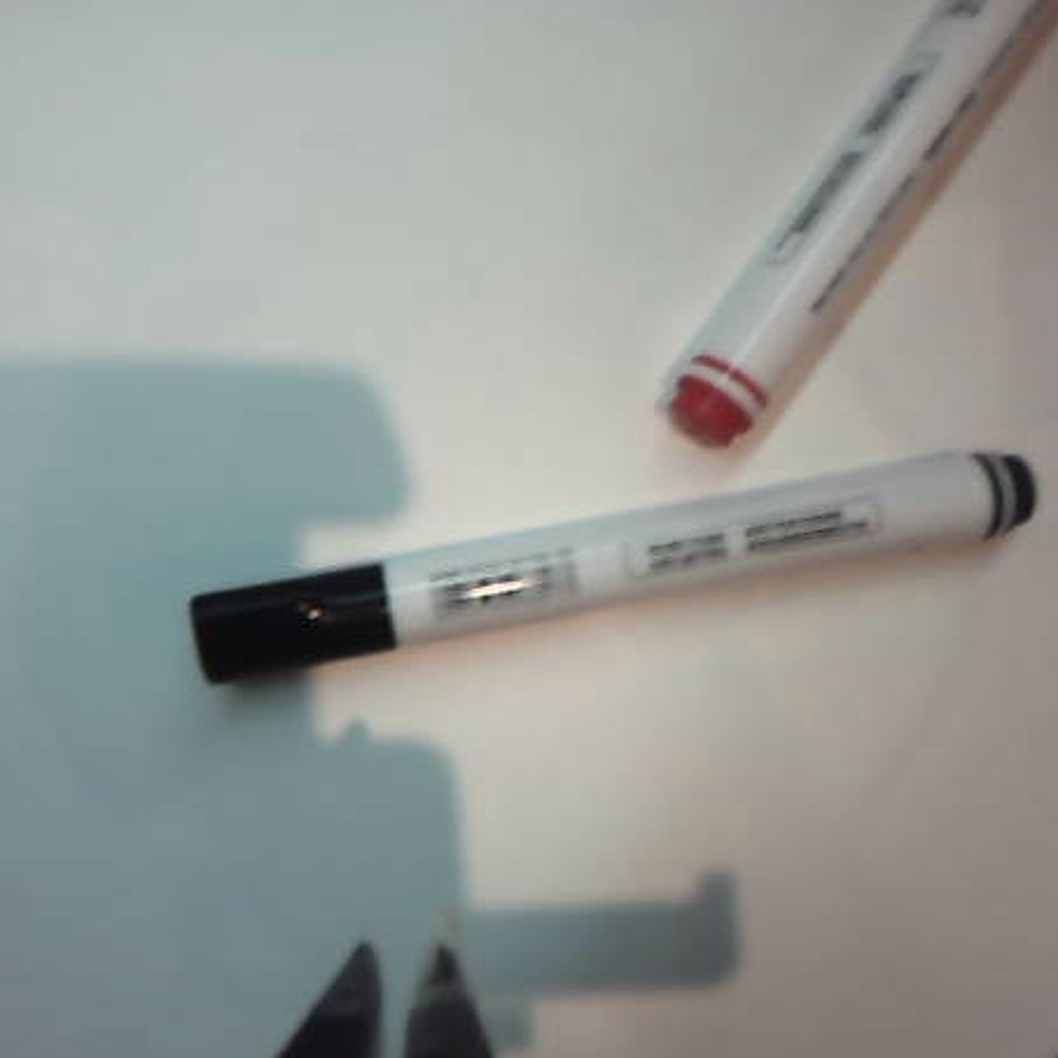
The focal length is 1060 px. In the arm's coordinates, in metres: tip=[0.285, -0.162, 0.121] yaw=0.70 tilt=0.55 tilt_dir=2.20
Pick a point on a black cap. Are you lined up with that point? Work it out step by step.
Black cap: at (286, 624)
Where the gripper would land: (428, 803)
Offset right in the picture: about -0.023 m
Offset up in the picture: about 0.031 m
Picture right, in the arm's axes = (cos(yaw), sin(yaw)) = (cos(0.70), sin(0.70)) = (0.765, 0.644)
Picture up, in the arm's axes = (-sin(yaw), cos(yaw)) = (-0.644, 0.765)
Move = offset right * picture right + offset up * picture up = -0.023 * (0.765, 0.644) + 0.031 * (-0.644, 0.765) = (-0.038, 0.009) m
Goal = tip + move = (0.285, -0.162) + (-0.038, 0.009) = (0.247, -0.153) m
Distance to move = sqrt((-0.038)^2 + 0.009^2) = 0.039 m
Lined up (within 0.02 m)? 0.039 >= 0.02, so no
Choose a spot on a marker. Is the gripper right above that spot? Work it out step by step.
Marker: at (949, 496)
Where the gripper would land: (428, 803)
Offset right in the picture: about 0.088 m
Offset up in the picture: about 0.055 m
Picture right, in the arm's axes = (cos(yaw), sin(yaw)) = (cos(0.70), sin(0.70)) = (0.765, 0.644)
Picture up, in the arm's axes = (-sin(yaw), cos(yaw)) = (-0.644, 0.765)
Move = offset right * picture right + offset up * picture up = 0.088 * (0.765, 0.644) + 0.055 * (-0.644, 0.765) = (0.032, 0.099) m
Goal = tip + move = (0.285, -0.162) + (0.032, 0.099) = (0.317, -0.063) m
Distance to move = sqrt(0.032^2 + 0.099^2) = 0.104 m
Lined up (within 0.02 m)? 0.104 >= 0.02, so no
